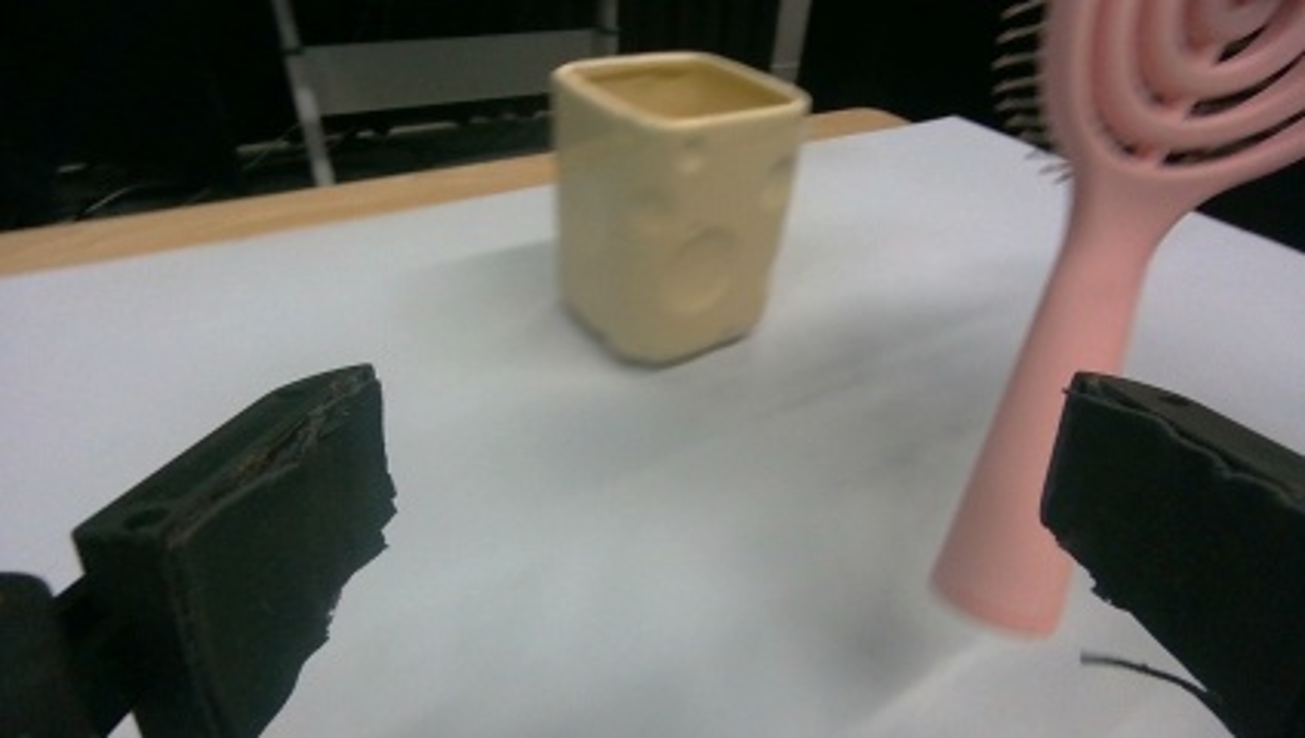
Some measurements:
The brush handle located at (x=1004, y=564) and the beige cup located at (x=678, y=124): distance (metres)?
0.165 m.
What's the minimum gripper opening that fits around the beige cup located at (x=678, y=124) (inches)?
3.8 in.
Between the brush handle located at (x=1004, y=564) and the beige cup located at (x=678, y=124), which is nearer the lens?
The brush handle.
